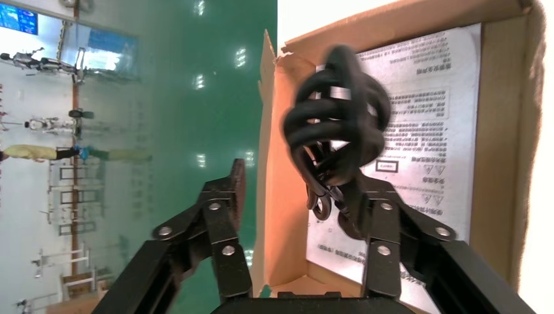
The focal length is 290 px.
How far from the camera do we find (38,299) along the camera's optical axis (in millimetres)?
4174

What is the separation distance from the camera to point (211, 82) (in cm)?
46.9

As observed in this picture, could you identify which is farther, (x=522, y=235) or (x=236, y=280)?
(x=522, y=235)

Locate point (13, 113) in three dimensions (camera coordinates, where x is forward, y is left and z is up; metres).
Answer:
(3.871, 3.630, 0.645)

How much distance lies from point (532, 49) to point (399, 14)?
0.08 m

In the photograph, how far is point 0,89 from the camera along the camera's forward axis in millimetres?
3757

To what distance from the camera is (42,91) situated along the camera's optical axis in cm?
401.5

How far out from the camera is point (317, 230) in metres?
0.28

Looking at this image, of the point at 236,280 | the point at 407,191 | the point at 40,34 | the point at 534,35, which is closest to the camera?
the point at 236,280

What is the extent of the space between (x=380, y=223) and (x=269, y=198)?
164 millimetres

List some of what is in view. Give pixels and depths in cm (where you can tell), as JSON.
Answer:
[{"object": "leaflet", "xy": [425, 131], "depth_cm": 20.6}, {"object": "coiled black cable", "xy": [336, 124]}]

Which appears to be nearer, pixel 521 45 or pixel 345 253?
pixel 521 45

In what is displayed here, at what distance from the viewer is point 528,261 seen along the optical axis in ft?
0.55

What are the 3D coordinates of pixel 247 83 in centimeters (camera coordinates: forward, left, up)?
(39.0, 4.2, 10.6)

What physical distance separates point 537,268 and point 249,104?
32.4cm

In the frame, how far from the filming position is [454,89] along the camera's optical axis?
0.626ft

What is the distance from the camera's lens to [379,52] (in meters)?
0.23
